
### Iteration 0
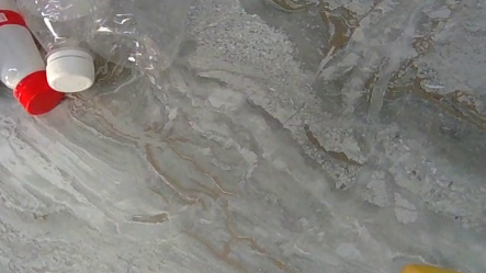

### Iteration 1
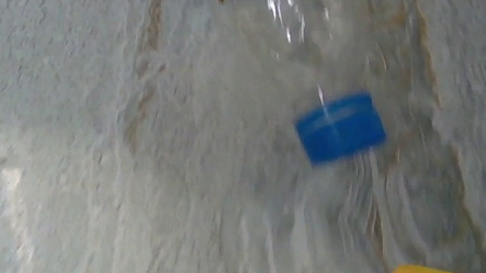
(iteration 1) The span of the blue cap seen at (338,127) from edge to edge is 2.0 cm.
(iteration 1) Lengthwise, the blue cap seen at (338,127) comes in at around 2.9 cm.
